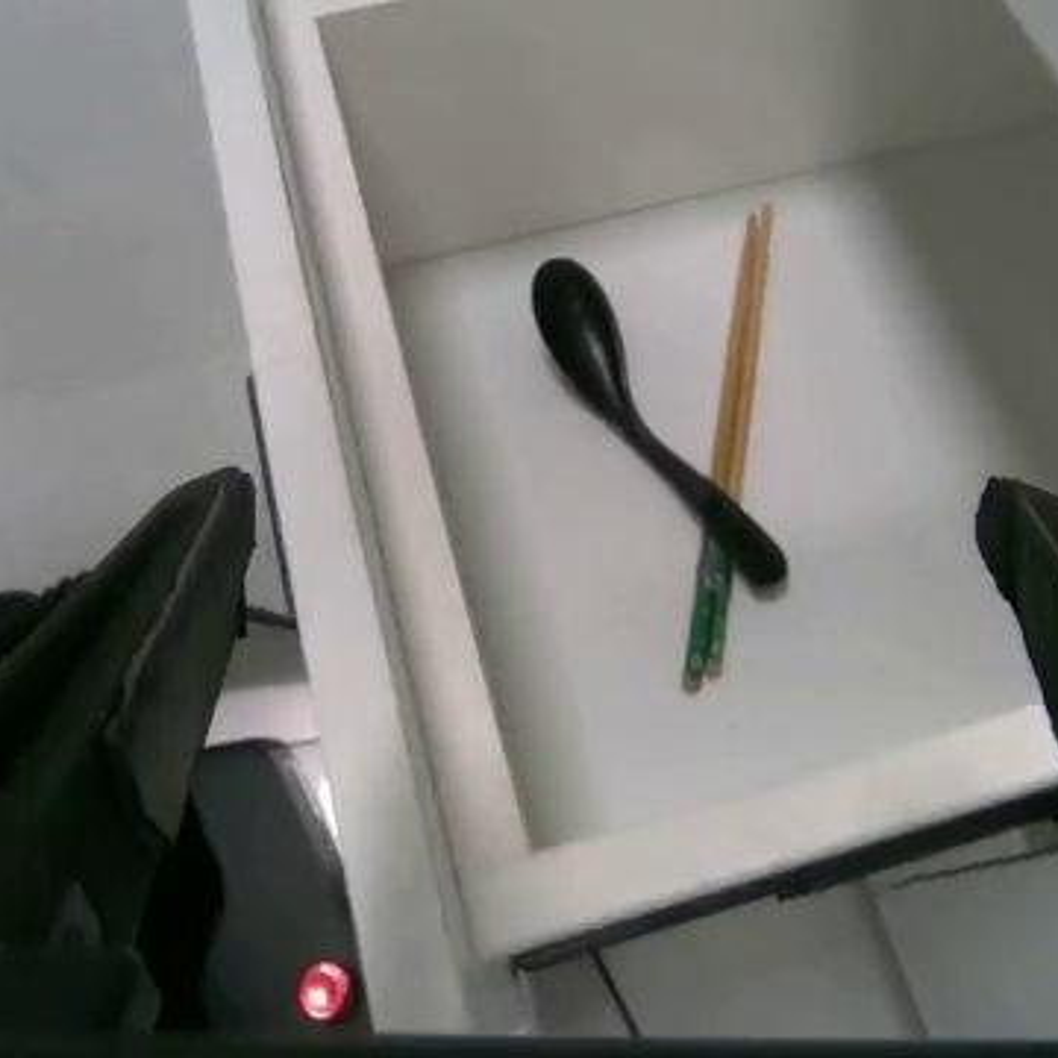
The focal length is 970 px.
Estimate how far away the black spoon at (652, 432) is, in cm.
42.0
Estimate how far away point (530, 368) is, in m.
0.434
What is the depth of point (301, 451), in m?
0.250
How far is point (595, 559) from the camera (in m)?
0.396
